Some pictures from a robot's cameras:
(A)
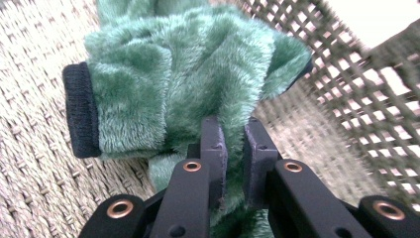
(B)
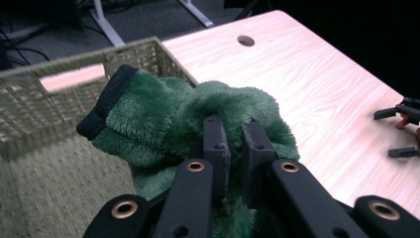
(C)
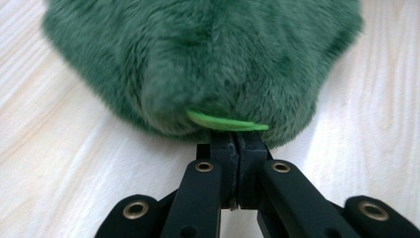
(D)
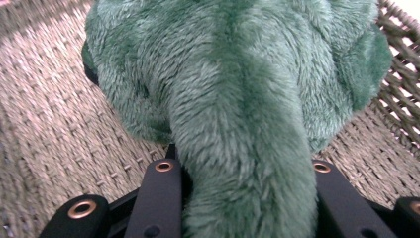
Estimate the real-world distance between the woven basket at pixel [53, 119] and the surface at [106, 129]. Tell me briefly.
Just about 4.3 centimeters.

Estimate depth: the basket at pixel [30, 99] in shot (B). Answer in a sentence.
That's 29.2 centimeters.

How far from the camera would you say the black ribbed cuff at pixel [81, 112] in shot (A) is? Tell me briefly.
About 10.2 centimeters from the camera.

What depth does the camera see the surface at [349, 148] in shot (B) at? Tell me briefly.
Roughly 43.2 centimeters from the viewpoint.

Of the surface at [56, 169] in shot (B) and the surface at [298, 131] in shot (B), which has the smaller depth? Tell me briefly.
The surface at [56, 169] in shot (B), it seems.

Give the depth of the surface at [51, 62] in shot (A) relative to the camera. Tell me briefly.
17.2 centimeters from the camera.

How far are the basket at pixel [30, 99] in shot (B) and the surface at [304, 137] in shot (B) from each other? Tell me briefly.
~45.9 centimeters

